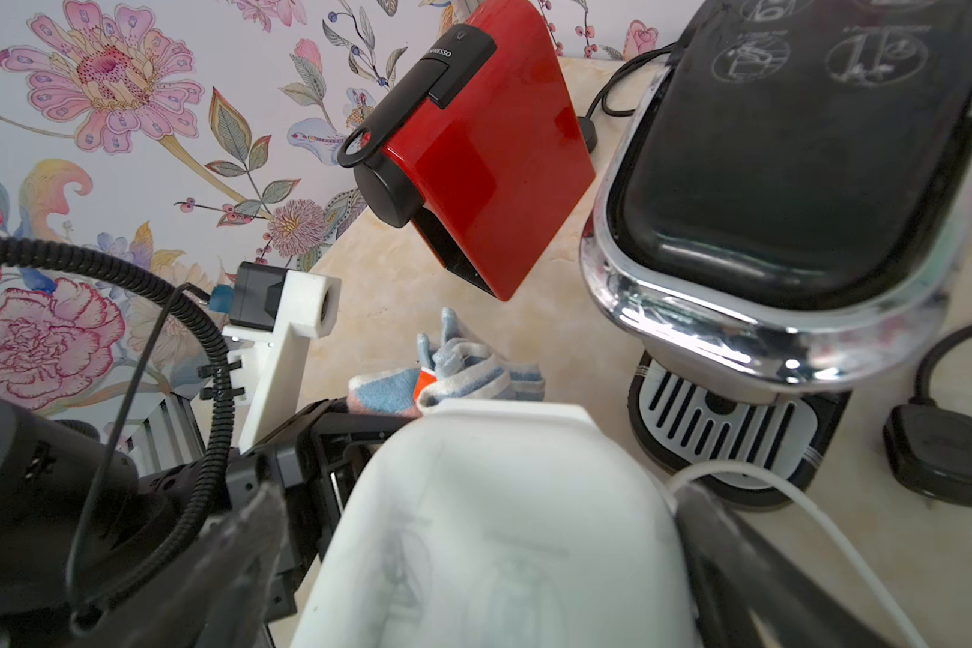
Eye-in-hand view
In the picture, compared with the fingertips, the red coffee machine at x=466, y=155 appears higher.
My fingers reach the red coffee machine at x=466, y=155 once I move 1 centimeter to the left, 3 centimeters up and 28 centimeters forward.
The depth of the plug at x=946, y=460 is 21 centimeters.
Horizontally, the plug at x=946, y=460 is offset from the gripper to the right.
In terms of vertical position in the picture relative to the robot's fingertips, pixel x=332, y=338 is further up.
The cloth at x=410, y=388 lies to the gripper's left.
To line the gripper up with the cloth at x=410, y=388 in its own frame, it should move 4 centimeters left and 5 centimeters down.
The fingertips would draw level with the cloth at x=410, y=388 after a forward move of 10 centimeters.
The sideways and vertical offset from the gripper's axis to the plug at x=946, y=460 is 24 centimeters right and 8 centimeters down.
